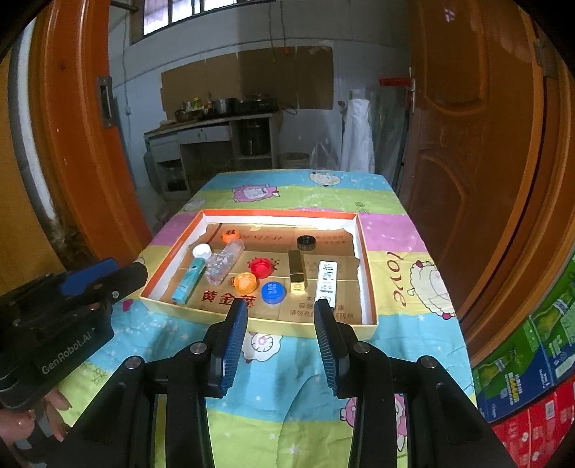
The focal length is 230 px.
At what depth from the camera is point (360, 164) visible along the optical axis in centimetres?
147.1

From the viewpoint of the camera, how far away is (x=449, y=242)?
0.630 metres

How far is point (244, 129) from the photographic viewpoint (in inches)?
67.18

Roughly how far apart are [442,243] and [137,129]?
306.4cm

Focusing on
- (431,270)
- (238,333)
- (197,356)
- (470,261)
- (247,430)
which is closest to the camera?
(197,356)

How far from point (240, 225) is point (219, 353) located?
0.370 m

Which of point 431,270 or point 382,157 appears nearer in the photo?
point 431,270

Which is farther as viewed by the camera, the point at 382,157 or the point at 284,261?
the point at 382,157

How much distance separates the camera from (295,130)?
2.020 metres

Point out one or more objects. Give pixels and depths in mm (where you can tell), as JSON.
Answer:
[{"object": "colourful cartoon cloth", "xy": [286, 391], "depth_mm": 186}, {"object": "gold box", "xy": [296, 270], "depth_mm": 297}, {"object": "shallow cardboard tray", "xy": [367, 270], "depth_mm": 287}, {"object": "black cap", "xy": [307, 243], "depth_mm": 353}, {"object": "white box", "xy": [327, 279], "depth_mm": 290}, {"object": "clear patterned bottle", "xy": [224, 263]}]

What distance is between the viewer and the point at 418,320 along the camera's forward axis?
24.1cm

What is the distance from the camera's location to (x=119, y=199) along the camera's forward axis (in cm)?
31.7

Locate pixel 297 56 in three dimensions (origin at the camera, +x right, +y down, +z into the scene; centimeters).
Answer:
(10.5, -168.1, 163.7)

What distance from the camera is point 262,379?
0.196 meters

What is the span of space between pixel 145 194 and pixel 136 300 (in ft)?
8.399

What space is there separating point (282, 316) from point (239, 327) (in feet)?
0.571

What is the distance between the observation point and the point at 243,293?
293 millimetres

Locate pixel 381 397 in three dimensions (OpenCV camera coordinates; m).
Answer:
(0.029, 0.048, 0.050)
